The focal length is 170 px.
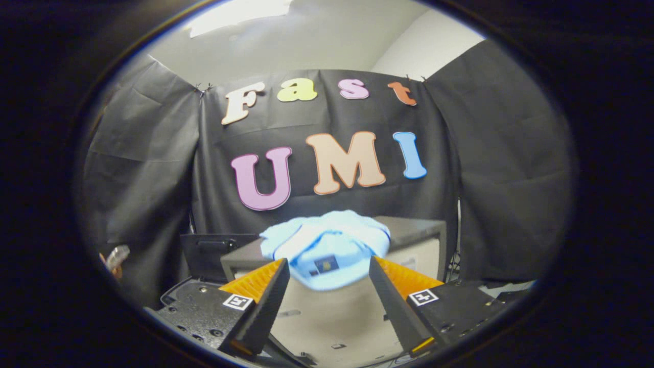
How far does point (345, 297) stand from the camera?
191 mm

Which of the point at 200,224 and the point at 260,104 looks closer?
the point at 200,224

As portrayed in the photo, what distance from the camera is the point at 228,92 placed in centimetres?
72.3

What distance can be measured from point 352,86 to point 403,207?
2.668 ft

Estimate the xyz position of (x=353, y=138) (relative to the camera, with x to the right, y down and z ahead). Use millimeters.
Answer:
(105, -274, 734)

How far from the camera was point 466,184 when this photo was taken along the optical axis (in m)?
0.778

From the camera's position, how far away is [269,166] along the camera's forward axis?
70.7 cm

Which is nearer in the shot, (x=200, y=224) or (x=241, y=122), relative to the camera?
(x=200, y=224)

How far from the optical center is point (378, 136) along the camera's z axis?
0.758 meters

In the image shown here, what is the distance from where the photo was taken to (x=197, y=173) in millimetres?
642

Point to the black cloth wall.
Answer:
(511,169)

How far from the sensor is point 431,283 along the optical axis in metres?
0.081

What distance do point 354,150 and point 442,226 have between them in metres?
0.576

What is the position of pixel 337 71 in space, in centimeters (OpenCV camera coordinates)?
(4.7, -85.7, 79.6)

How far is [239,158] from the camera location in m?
0.701

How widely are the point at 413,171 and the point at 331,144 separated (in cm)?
42.9

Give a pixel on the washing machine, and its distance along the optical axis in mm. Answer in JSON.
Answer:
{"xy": [409, 240], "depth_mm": 211}

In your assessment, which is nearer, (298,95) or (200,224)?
(200,224)

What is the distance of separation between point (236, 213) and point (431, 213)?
966 millimetres
